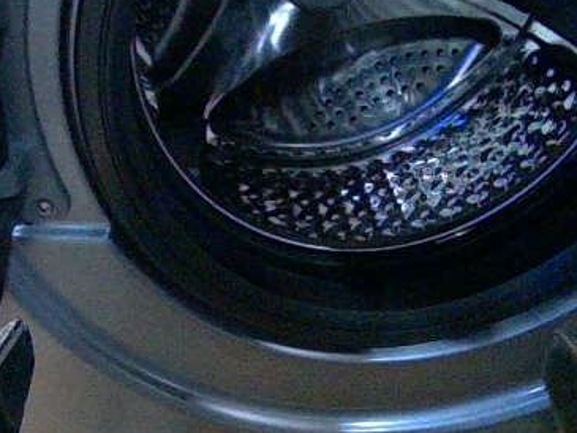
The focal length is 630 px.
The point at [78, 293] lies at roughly 397 millimetres from the camera.
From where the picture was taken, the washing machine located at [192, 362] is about 441 millimetres away.
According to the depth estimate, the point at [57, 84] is 320 millimetres from the camera.
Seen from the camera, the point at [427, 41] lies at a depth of 705 millimetres.
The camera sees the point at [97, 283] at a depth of 394 millimetres.
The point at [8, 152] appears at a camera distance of 321 millimetres.
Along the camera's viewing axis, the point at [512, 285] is 464 millimetres out.
